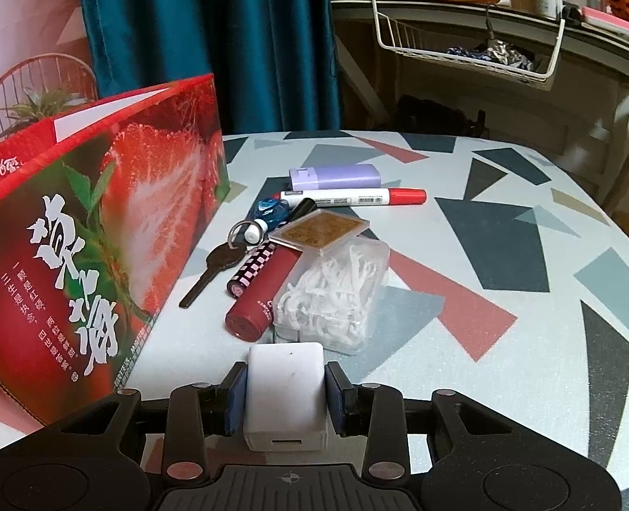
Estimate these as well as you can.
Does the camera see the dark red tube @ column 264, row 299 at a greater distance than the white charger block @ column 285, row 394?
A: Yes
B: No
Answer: A
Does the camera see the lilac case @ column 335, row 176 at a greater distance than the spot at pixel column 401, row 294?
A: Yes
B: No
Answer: A
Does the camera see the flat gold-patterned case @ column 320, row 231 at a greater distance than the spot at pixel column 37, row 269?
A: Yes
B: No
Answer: A
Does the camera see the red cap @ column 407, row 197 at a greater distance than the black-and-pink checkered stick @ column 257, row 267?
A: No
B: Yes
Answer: B
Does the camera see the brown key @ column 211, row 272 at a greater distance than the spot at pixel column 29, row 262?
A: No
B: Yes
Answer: B
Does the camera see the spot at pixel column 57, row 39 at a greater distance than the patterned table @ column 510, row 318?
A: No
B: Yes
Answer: B
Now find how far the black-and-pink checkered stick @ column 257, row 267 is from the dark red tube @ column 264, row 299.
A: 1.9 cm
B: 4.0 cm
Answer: B
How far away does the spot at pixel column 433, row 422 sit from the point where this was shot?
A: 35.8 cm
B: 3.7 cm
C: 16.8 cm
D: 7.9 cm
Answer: D
